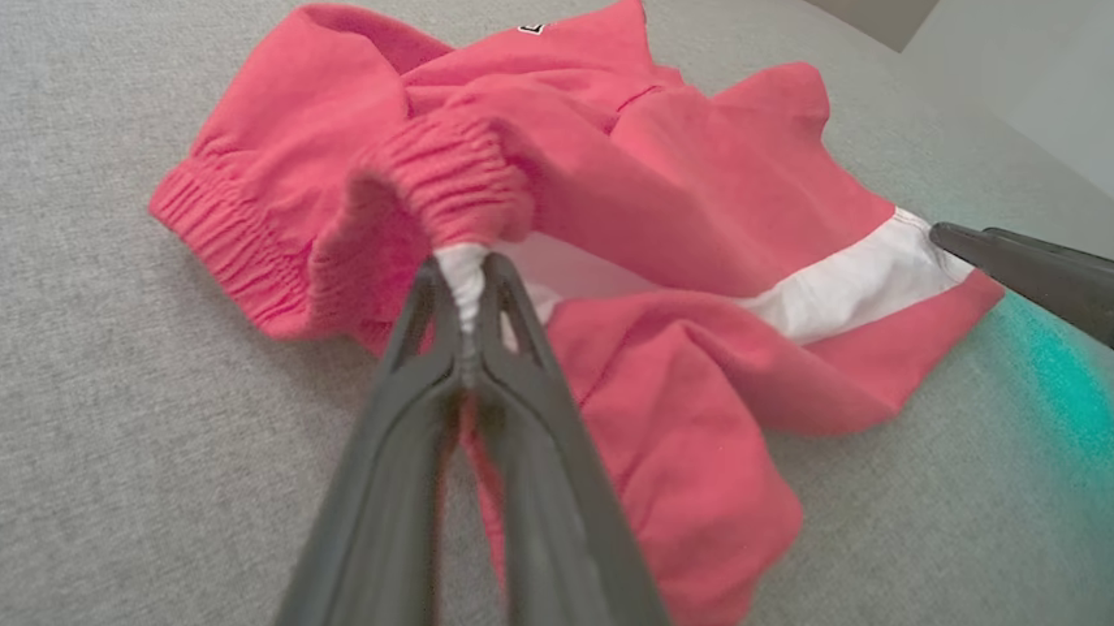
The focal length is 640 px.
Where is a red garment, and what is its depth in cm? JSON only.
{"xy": [427, 159], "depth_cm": 10.5}
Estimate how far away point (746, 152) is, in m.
0.24
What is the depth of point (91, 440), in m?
0.14
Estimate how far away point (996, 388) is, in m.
0.24
